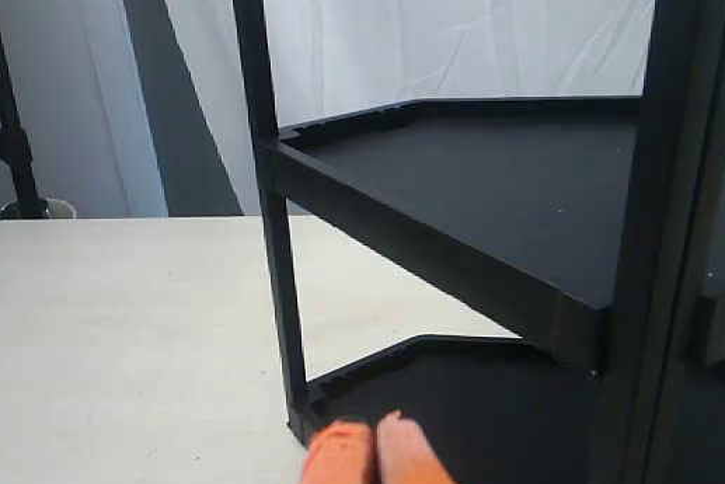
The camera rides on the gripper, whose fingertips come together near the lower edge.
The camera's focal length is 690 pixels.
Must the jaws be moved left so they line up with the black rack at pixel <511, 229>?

no

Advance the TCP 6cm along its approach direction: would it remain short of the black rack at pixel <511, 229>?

yes

